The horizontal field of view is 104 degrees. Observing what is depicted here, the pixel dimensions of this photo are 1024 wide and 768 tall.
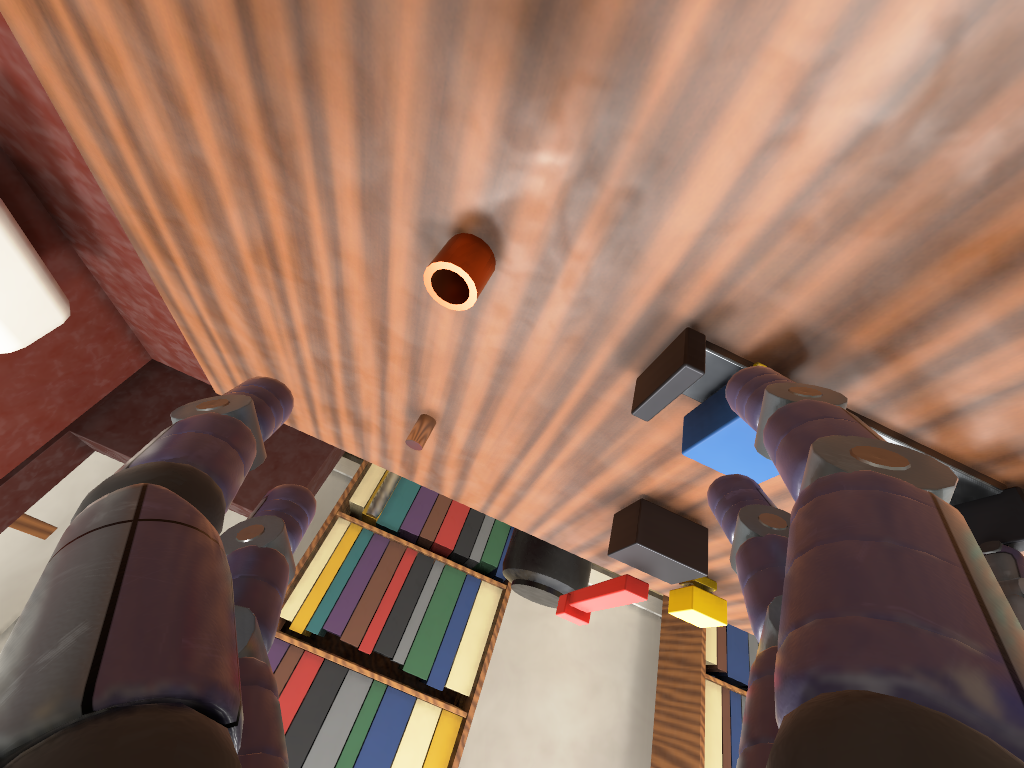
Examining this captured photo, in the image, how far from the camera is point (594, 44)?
16.7 cm

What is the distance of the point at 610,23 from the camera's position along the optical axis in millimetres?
161

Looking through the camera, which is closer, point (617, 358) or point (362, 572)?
point (617, 358)

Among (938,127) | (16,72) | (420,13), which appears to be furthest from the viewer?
(16,72)

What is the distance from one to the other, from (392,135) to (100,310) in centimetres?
145.3

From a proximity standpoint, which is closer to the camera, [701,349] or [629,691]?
[701,349]

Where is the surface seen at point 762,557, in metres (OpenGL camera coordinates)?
(0.072, -0.050, -0.115)

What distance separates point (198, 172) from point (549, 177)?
0.856 ft

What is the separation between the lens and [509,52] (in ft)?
0.586

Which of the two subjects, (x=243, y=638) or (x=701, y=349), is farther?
(x=701, y=349)

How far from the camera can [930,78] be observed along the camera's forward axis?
0.476 ft

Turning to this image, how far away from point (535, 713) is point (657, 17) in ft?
9.892

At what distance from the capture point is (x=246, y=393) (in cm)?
12.6

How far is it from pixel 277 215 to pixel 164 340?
132.3 centimetres

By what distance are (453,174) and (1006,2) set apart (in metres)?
0.217

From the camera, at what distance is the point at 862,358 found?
9.15 inches

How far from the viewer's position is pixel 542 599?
162.2 cm

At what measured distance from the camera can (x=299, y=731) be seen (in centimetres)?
149.2

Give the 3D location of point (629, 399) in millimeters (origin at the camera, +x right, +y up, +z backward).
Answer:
(95, -12, -321)

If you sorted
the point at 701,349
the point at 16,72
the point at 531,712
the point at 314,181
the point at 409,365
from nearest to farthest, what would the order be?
the point at 701,349
the point at 314,181
the point at 409,365
the point at 16,72
the point at 531,712

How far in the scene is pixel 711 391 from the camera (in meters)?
0.277

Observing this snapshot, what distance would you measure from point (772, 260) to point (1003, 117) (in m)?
0.083

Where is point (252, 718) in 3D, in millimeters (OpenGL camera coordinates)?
(-51, -65, -78)
